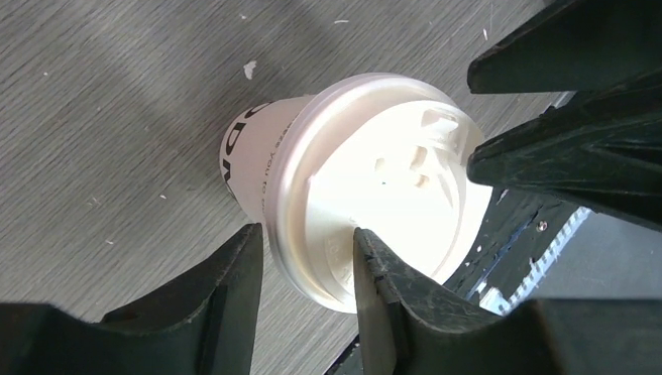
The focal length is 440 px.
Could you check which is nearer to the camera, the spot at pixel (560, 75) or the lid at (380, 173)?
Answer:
That would be the lid at (380, 173).
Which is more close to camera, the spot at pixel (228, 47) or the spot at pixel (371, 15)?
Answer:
The spot at pixel (228, 47) sits closer.
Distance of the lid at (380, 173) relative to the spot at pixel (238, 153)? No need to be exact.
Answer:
I get 0.08 m.
